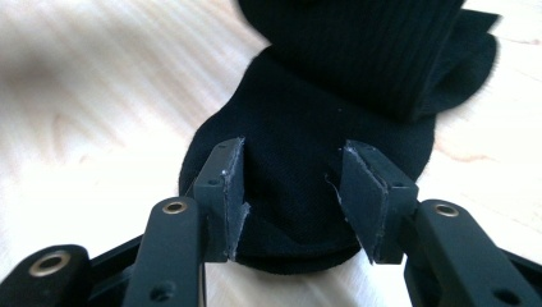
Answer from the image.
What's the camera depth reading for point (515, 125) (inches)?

approx. 5.1 inches

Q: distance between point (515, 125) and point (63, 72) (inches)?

approx. 9.0 inches

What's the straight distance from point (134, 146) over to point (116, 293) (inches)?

approx. 3.2 inches

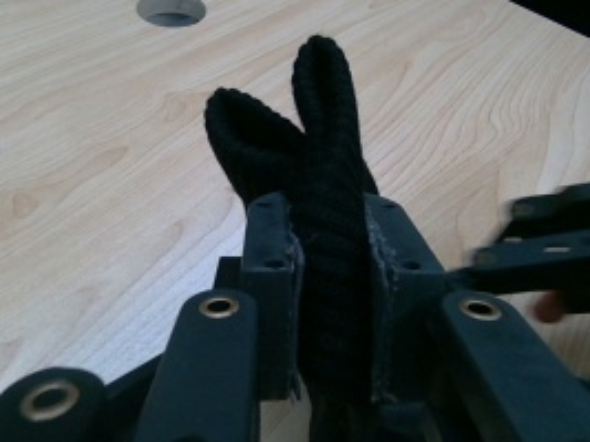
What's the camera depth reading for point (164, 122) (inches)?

approx. 10.5 inches

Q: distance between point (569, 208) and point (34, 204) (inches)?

approx. 8.7 inches

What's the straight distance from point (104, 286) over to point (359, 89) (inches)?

approx. 7.9 inches

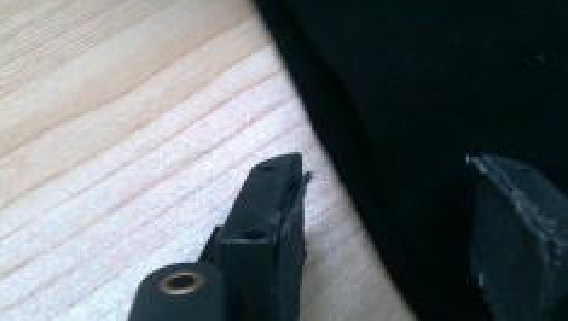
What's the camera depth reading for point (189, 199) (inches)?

approx. 4.7 inches

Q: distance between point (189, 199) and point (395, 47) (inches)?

approx. 2.4 inches

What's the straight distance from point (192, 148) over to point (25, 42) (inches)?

approx. 2.3 inches

